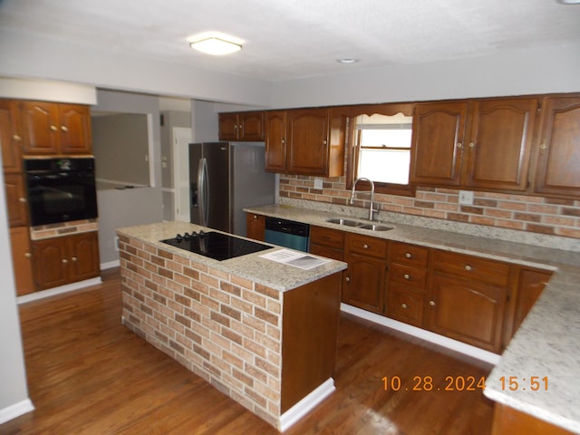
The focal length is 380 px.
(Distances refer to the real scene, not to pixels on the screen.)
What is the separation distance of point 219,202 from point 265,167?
2.32 feet

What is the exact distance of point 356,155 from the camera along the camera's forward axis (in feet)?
13.4

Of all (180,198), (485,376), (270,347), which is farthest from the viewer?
(180,198)

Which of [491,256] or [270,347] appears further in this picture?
[491,256]

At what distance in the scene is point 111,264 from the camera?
5031 millimetres

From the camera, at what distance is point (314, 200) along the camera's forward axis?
455cm

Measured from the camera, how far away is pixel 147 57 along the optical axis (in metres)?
3.14

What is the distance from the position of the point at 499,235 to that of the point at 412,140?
1.10 meters

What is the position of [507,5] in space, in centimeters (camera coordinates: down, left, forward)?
(-105, -108, 189)

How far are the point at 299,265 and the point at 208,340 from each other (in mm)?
834

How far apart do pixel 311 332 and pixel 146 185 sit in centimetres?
409

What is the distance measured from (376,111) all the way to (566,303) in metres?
2.32

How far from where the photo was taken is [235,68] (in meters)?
3.58

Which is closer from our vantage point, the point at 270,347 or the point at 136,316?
the point at 270,347

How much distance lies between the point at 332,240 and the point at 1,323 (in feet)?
8.61

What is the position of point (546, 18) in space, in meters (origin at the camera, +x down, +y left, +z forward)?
(-1.09, -1.40, 2.07)

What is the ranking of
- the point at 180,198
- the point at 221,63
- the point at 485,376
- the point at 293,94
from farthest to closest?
the point at 180,198 > the point at 293,94 > the point at 221,63 > the point at 485,376

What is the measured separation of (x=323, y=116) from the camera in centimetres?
400

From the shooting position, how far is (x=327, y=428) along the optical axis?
2.24 meters

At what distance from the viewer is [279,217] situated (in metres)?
4.15

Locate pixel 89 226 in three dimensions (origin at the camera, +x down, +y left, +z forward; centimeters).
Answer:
(10, 225, 426)

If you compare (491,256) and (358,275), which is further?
(358,275)

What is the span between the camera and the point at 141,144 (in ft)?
18.0
